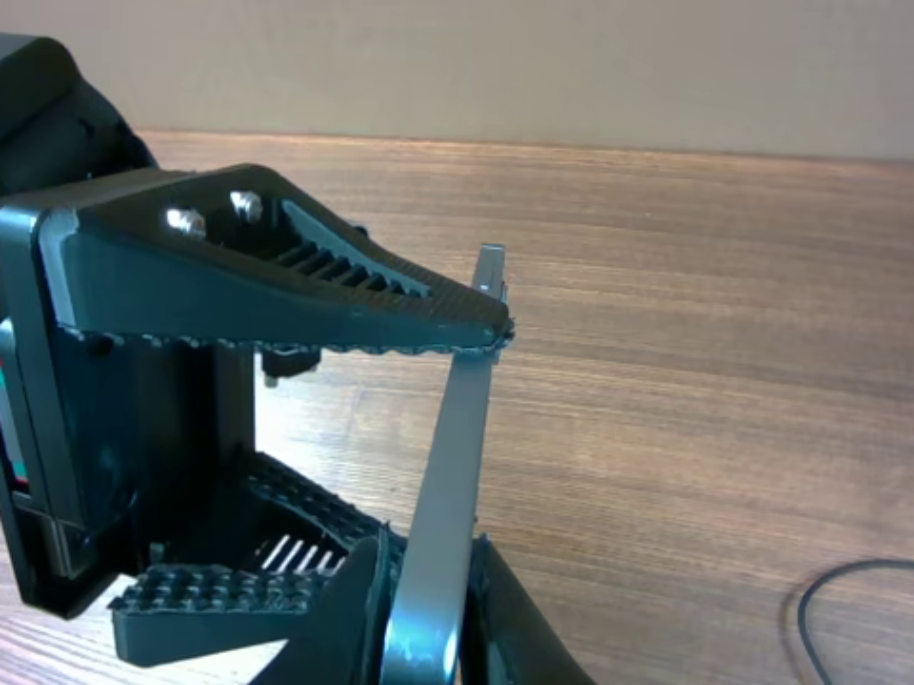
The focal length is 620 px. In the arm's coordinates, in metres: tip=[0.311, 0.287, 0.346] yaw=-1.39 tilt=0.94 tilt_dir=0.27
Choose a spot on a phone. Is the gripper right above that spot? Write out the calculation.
Phone: at (461, 419)
Spot straight below the gripper: (424, 567)
Offset right in the image ≈ 0.006 m
Offset up in the image ≈ 0.022 m
Image right, in the arm's axes = (cos(yaw), sin(yaw)) = (cos(-1.39), sin(-1.39)) = (0.180, -0.984)
Image up, in the arm's axes = (-sin(yaw), cos(yaw)) = (0.984, 0.180)
Move = offset right × image right + offset up × image up = 0.006 × (0.180, -0.984) + 0.022 × (0.984, 0.180) = (0.023, -0.002) m
Target = tip + move = (0.311, 0.287) + (0.023, -0.002) = (0.334, 0.285) m
Length of the move = √(0.023² + (-0.002)²) = 0.023 m
Lined up (within 0.02 m)? 0.023 ≥ 0.02, so no
